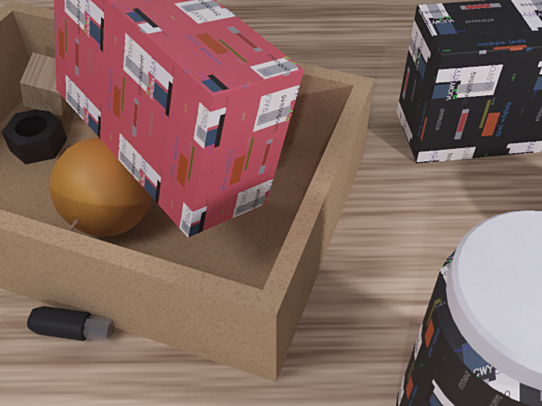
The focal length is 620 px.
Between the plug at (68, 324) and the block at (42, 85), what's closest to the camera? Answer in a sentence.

Depth-wise, of the plug at (68, 324) and the block at (42, 85), the nearer is the plug.

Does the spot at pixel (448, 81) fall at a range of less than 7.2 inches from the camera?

No.

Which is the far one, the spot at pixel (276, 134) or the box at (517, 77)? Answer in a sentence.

Of the spot at pixel (276, 134) and the box at (517, 77), the more distant from the viewpoint is the box at (517, 77).

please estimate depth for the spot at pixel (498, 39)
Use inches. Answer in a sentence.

In camera coordinates, the spot at pixel (498, 39) has a depth of 16.4 inches.

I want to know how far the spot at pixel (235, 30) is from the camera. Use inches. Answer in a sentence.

The depth of the spot at pixel (235, 30) is 13.4 inches.

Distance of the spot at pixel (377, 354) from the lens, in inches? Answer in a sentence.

From where the picture was taken, the spot at pixel (377, 354) is about 14.8 inches away.

